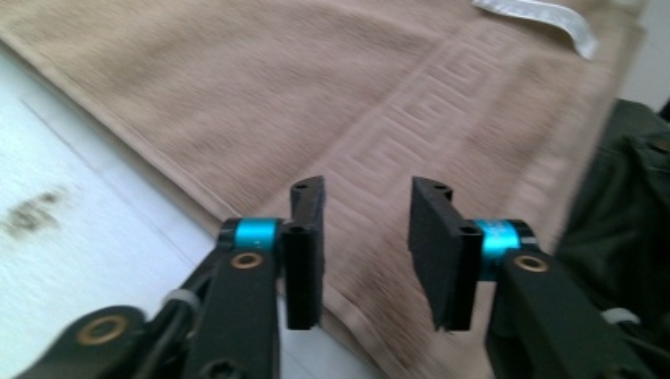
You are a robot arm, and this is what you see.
<question>Which is nearer in depth, the spot at (35,48) or the spot at (368,308)?
A. the spot at (368,308)
B. the spot at (35,48)</question>
<answer>A</answer>
<question>For the log: distance between the spot at (380,253) and the spot at (283,71)?
A. 5.9 cm
B. 2.7 cm
C. 12.8 cm
D. 1.3 cm</question>
<answer>C</answer>
<question>For this image, determine the depth of the spot at (38,41).
A. 12.8 cm
B. 20.5 cm
C. 8.0 cm</question>
<answer>B</answer>
<question>The spot at (368,308) from the spot at (38,41), distance?
A. 24.5 cm
B. 15.1 cm</question>
<answer>A</answer>
<question>Figure out whether the spot at (380,253) or the spot at (283,71) is nearer the camera.
A. the spot at (380,253)
B. the spot at (283,71)</question>
<answer>A</answer>
<question>What is the distance between the camera and the spot at (245,24)?
A. 23.4 cm
B. 13.3 cm
C. 41.1 cm
D. 72.1 cm</question>
<answer>A</answer>
